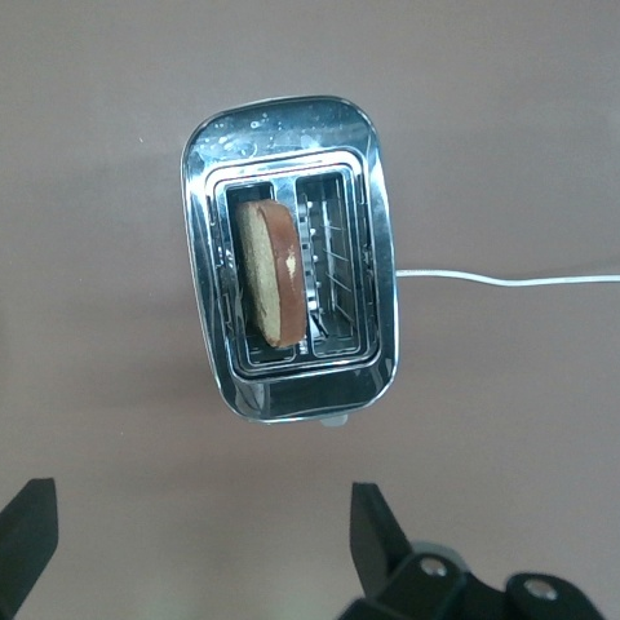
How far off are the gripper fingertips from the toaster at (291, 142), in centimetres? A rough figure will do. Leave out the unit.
27
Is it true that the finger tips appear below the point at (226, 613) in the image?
no
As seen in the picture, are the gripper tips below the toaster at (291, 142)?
yes
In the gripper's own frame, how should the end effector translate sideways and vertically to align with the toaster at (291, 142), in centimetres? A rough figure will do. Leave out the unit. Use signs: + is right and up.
(5, 16)
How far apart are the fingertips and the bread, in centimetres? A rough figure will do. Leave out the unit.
19
